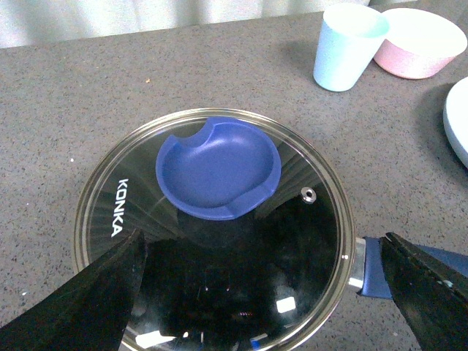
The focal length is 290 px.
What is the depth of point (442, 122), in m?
0.355
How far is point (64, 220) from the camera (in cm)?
25.9
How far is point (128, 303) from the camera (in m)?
0.088
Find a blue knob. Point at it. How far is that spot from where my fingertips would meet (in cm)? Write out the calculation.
Where the fingertips would meet: at (258, 241), depth ≈ 10.2 cm
Blue knob: at (218, 169), depth ≈ 14.8 cm
Forward = object depth - fingertip depth = 14.8 - 10.2 = 4.6 cm
Right of the fingertips ≈ -1.6 cm
Down from the fingertips ≈ -2.7 cm
Distance = sqrt(forward^2 + right^2 + down^2) = sqrt(4.6^2 + (-1.6)^2 + (-2.7)^2) = 5.6 cm
